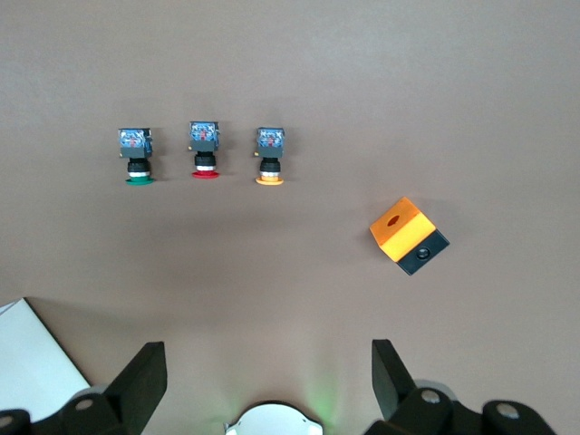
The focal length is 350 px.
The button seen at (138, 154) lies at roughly 47.5 cm from the camera.
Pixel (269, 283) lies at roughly 57.9 cm from the camera.
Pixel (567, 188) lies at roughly 51.8 cm from the camera.
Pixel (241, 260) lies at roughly 56.5 cm from the camera.
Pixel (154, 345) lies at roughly 15.5 cm from the camera.
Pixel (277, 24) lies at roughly 44.5 cm from the camera.
